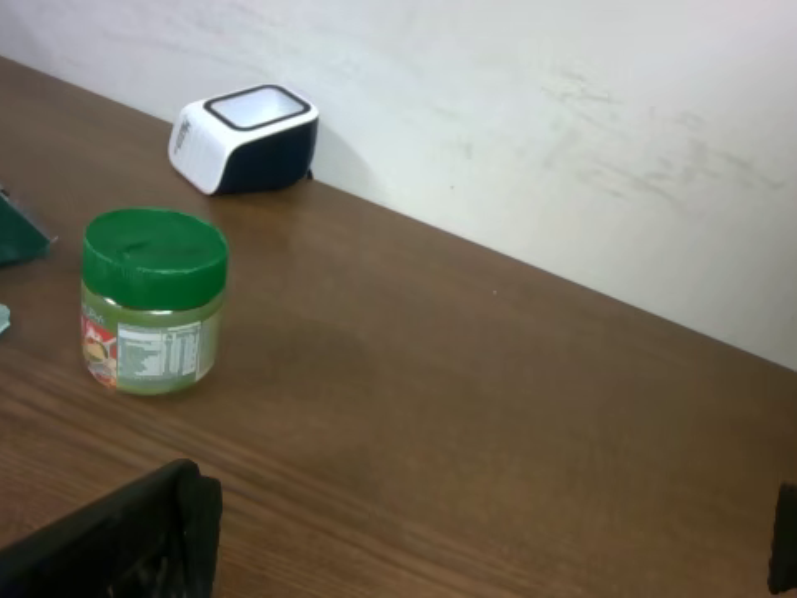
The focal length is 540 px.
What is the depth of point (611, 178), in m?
0.585
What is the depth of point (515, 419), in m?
0.390
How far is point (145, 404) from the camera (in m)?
0.290
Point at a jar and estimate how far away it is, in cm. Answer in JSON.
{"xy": [155, 251], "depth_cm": 26.6}
